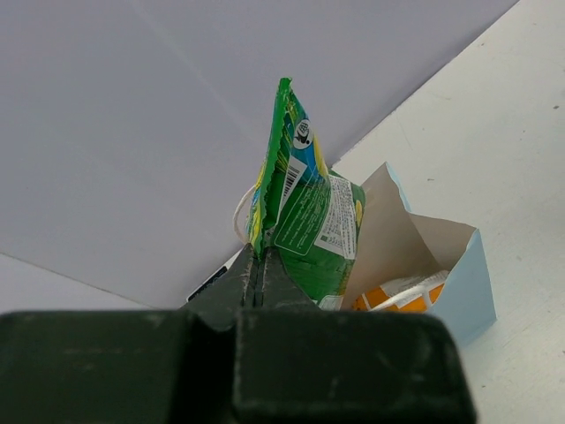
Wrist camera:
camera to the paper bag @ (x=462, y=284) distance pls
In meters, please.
About 0.277 m from the camera.
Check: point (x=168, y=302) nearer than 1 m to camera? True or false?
true
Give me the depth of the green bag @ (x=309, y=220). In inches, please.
It's about 5.8 in away.
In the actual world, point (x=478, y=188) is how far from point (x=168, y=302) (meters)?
My estimate is 0.612 m.
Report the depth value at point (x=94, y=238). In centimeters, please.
Approximately 56.2 cm.
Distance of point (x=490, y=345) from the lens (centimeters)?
I'd estimate 42.6 cm.
